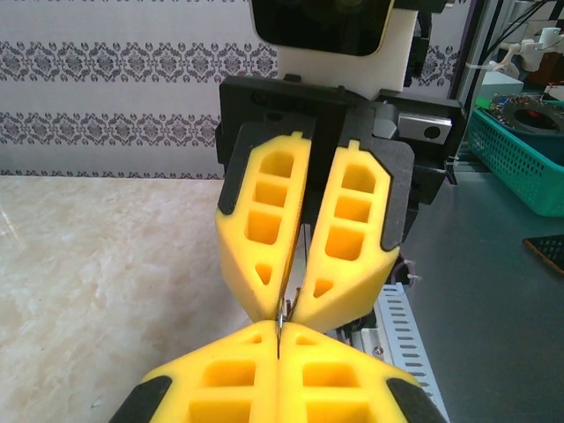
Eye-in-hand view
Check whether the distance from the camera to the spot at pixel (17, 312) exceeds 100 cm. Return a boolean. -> False
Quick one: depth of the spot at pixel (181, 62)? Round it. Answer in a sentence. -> The range from the camera to the spot at pixel (181, 62) is 63 cm.
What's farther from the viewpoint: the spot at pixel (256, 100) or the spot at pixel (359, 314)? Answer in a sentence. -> Between the spot at pixel (256, 100) and the spot at pixel (359, 314), the greater distance from the camera belongs to the spot at pixel (256, 100).
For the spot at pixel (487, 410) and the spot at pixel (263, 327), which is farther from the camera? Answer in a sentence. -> Between the spot at pixel (487, 410) and the spot at pixel (263, 327), the object deeper in the scene is the spot at pixel (487, 410).
